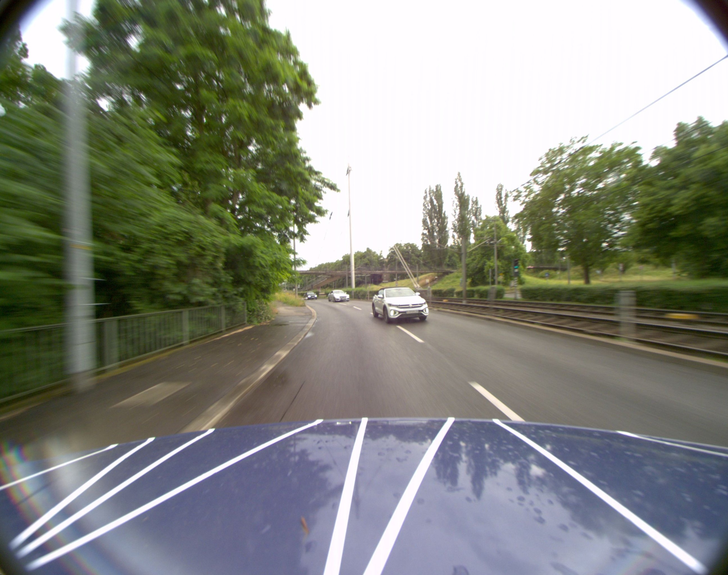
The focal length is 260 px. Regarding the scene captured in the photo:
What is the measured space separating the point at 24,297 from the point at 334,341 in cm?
615

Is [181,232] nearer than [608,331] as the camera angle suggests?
Yes

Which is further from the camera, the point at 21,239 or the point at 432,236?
the point at 432,236

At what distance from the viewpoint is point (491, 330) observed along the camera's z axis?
27.9 ft

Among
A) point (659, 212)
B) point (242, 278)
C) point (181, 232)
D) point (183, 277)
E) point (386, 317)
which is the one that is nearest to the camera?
point (181, 232)

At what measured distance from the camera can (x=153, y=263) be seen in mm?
6334

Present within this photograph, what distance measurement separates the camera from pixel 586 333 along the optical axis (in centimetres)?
801

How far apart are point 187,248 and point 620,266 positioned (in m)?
78.8

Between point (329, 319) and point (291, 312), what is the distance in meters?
5.25

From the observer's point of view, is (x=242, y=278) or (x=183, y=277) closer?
(x=183, y=277)

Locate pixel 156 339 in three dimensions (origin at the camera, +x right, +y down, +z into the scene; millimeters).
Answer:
(-5202, 1212, 6369)

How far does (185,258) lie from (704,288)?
1782cm

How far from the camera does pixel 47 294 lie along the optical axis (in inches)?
139

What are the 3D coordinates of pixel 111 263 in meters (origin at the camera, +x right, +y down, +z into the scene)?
(-5.60, -0.59, 5.63)

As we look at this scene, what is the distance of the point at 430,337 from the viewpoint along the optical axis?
8093 mm

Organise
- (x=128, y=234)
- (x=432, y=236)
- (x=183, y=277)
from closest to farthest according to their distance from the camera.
1. (x=128, y=234)
2. (x=183, y=277)
3. (x=432, y=236)

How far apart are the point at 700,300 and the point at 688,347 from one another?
677 centimetres

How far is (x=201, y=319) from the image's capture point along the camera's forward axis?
8831 mm

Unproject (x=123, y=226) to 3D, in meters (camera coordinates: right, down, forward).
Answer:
(-5.31, -1.39, 5.62)

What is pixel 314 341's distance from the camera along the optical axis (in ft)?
27.3

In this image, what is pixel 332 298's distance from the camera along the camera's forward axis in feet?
104

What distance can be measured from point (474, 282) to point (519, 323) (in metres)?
49.0

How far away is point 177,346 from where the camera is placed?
21.6 feet
